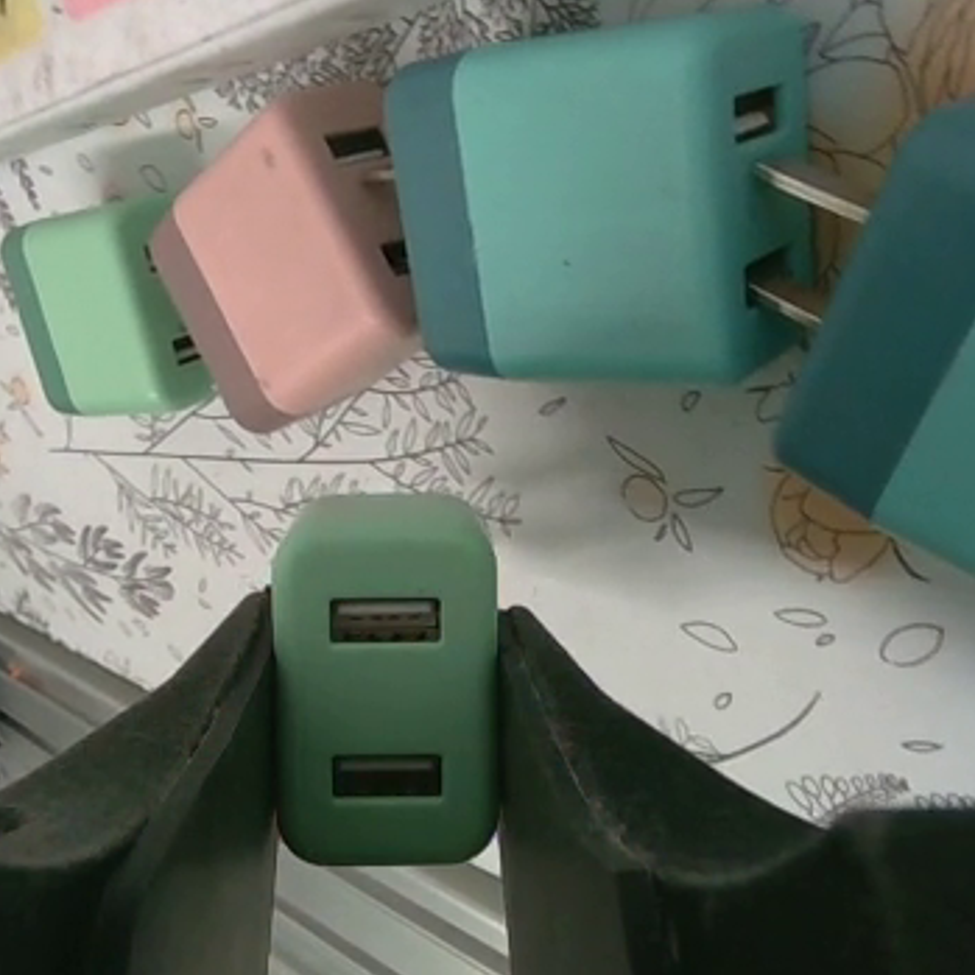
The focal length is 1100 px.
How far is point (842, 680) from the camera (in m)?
0.154
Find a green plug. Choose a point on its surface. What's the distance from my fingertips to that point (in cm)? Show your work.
Where the fingertips would meet: at (392, 626), depth ≈ 14.9 cm
Green plug: at (384, 722), depth ≈ 12.4 cm
Forward = object depth − fingertip depth = 12.4 − 14.9 = -2.5 cm
Right of the fingertips ≈ -0.1 cm
Down from the fingertips ≈ 0.8 cm
Straight-line distance = √(forward² + right² + down²) = √((-2.5)² + (-0.1)² + 0.8²) = 2.6 cm
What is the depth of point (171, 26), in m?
0.156
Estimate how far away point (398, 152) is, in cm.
14.0
